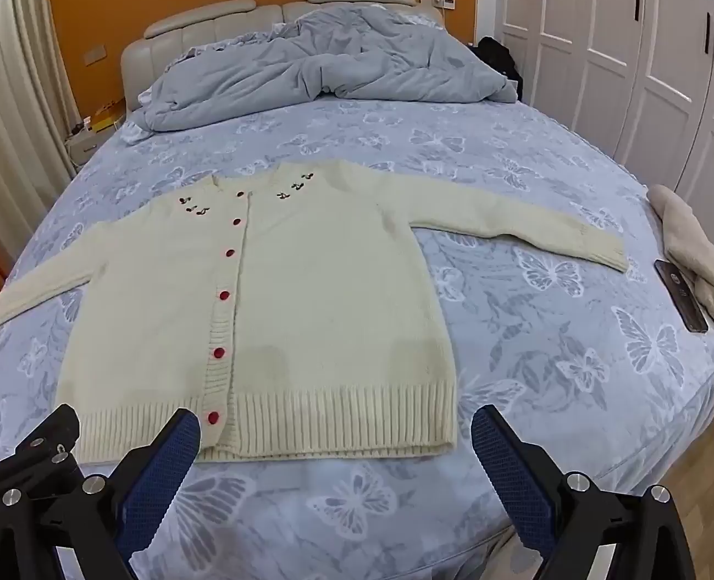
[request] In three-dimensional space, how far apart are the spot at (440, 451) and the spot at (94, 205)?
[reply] About 879 millimetres.
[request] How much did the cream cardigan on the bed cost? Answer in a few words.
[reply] Can't tell from the photo.
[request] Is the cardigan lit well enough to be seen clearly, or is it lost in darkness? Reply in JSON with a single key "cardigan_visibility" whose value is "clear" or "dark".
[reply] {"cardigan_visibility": "clear"}
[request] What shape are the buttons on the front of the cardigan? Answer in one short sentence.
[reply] The buttons are round.
